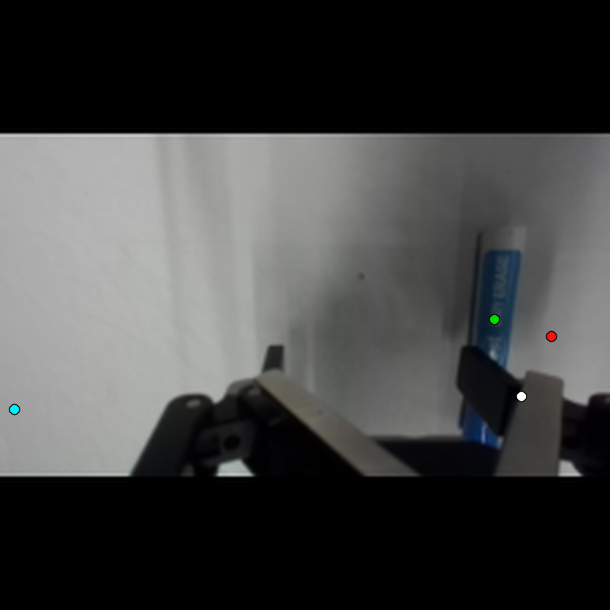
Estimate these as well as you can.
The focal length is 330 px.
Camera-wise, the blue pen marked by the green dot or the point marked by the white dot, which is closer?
the point marked by the white dot

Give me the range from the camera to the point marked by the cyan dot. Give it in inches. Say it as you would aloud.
eleven inches

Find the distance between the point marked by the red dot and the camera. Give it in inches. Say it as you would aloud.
seven inches

